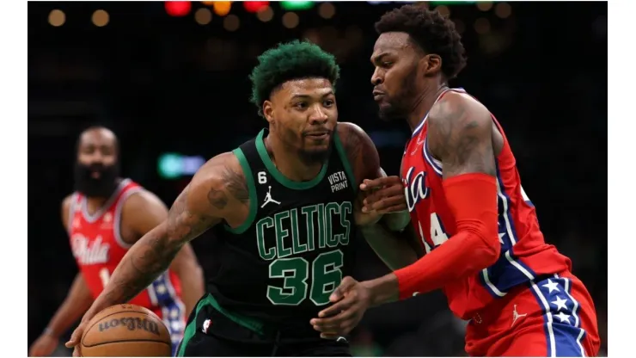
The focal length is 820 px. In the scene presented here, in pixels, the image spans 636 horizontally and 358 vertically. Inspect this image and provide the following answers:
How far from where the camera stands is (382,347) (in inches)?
451

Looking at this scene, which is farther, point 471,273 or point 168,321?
point 168,321

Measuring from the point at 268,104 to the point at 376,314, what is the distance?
804 centimetres

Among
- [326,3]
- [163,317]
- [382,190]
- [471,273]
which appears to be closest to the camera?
[471,273]

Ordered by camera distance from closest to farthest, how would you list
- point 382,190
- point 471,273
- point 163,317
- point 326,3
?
point 471,273 → point 382,190 → point 163,317 → point 326,3

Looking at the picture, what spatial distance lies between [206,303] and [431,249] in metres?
1.21

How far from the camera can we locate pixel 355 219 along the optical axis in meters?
4.09

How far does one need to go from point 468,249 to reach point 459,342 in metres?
7.05

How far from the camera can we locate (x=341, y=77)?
1280 centimetres

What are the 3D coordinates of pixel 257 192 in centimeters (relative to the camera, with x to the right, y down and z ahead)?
(-29, 6, 391)

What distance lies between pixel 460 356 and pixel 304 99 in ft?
21.2

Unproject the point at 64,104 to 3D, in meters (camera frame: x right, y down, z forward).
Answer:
(-3.91, -1.15, 12.60)

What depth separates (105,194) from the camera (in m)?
6.46

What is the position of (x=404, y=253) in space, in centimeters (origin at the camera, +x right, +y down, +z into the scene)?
(46, 39, 430)

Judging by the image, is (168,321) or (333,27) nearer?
(168,321)

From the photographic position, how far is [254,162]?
13.0 ft

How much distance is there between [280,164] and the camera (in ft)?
13.0

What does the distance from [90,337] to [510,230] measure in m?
2.03

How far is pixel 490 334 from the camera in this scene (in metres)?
3.49

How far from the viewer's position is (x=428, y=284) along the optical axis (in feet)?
10.5

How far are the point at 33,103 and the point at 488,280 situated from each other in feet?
34.5

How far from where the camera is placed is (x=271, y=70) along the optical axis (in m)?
3.96

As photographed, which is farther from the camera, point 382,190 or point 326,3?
point 326,3
